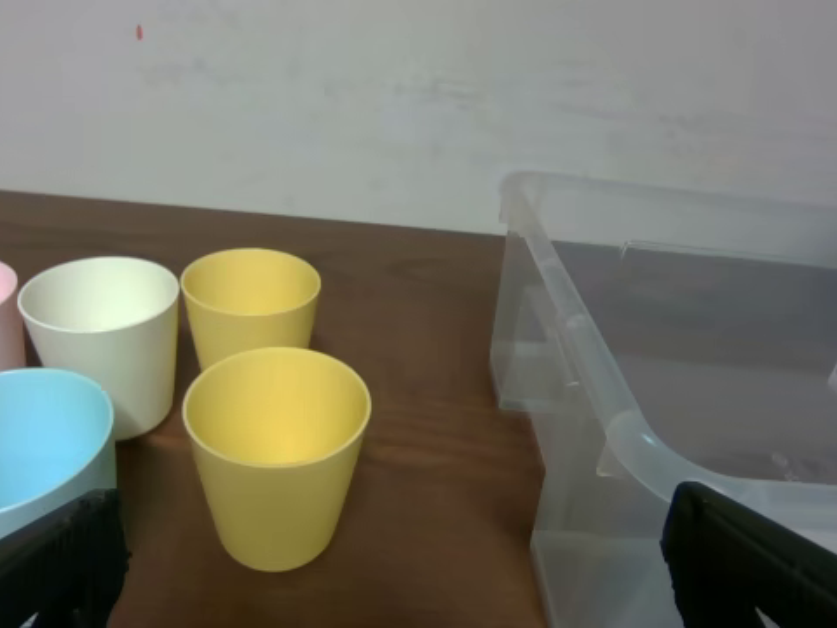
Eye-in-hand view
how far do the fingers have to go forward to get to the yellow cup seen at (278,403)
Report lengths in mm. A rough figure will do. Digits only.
155

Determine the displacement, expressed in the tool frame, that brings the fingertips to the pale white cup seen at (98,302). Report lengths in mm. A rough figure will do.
left: 164; down: 64; forward: 223

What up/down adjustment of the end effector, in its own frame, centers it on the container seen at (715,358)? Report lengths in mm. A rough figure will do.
down: 149

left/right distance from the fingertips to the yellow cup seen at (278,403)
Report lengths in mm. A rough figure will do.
left: 51

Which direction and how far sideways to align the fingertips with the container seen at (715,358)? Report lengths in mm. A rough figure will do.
right: 256

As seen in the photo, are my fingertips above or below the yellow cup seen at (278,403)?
below

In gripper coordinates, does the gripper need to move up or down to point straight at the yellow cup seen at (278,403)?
down

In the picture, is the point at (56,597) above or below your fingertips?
below

